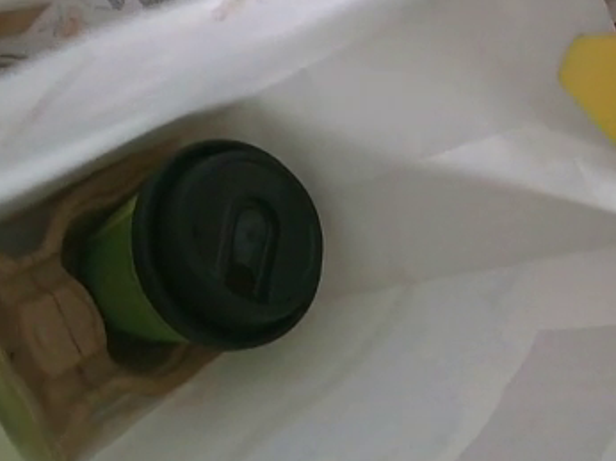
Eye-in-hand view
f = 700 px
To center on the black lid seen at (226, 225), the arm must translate left.
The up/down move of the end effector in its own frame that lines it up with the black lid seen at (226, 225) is 7.3 centimeters down.
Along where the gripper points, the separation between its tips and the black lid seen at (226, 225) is 16.6 centimeters.
